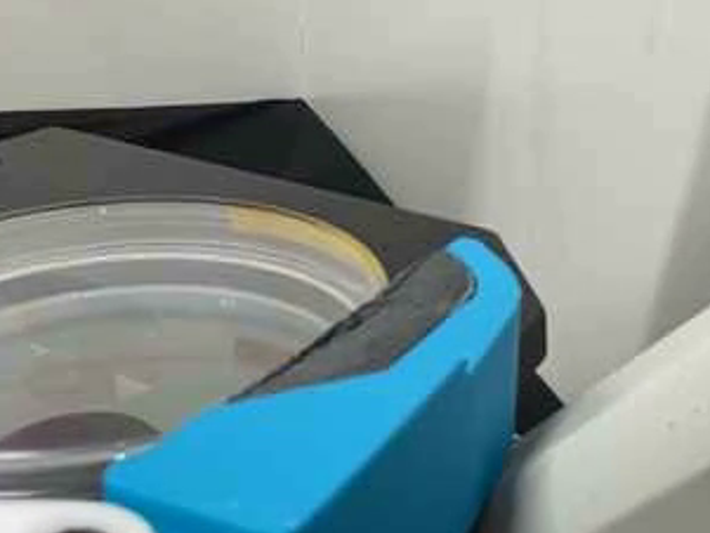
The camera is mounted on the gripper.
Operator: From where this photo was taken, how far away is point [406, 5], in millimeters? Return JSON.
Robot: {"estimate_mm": 650}
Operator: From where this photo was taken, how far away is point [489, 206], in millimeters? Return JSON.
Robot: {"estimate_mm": 565}
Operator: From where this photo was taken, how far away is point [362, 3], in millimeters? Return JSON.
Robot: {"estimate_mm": 733}
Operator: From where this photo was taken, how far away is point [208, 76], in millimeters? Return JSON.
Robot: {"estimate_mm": 884}
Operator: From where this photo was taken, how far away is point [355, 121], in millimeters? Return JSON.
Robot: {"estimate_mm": 784}
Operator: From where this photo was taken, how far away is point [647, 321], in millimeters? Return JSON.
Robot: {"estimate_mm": 422}
